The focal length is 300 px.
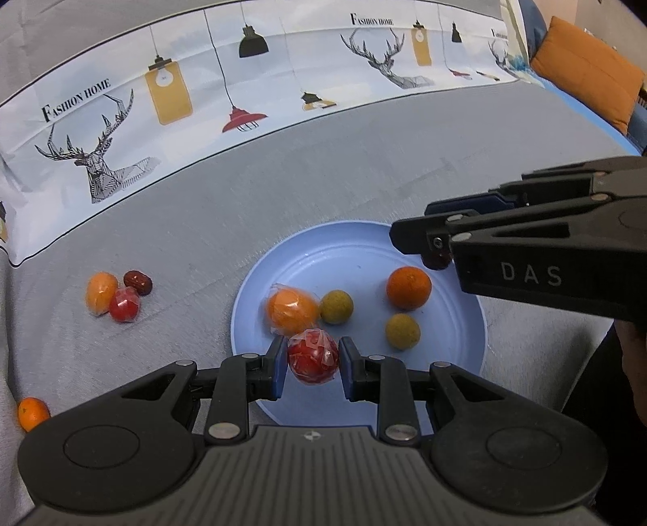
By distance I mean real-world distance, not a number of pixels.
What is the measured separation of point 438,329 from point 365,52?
2.026 feet

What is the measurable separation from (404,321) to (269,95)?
468 mm

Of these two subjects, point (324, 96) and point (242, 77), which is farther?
point (324, 96)

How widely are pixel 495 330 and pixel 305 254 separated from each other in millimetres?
191

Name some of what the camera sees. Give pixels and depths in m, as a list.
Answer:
- wrapped red fruit (313, 358): 0.136 m
- blue plate (465, 356): 0.214 m
- grey cloth (282, 194): 0.345 m
- wrapped orange fruit (289, 309): 0.222 m

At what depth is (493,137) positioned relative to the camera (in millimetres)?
438

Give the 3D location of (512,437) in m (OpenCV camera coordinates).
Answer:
(0.044, 0.037, 0.049)

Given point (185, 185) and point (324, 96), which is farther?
point (324, 96)

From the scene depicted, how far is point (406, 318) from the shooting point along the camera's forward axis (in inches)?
8.90

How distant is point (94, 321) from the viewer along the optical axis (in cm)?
24.5

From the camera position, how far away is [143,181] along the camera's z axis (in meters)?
0.377

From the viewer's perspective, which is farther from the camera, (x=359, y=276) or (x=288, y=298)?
(x=359, y=276)

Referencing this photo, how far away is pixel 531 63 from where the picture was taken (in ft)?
2.722

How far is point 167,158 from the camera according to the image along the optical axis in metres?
0.405

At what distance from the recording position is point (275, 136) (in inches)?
16.73

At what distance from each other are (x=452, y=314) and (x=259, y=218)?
0.720ft

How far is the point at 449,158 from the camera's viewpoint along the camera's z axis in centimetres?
38.9

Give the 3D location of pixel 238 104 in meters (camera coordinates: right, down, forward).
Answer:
(-0.134, -0.295, 0.462)
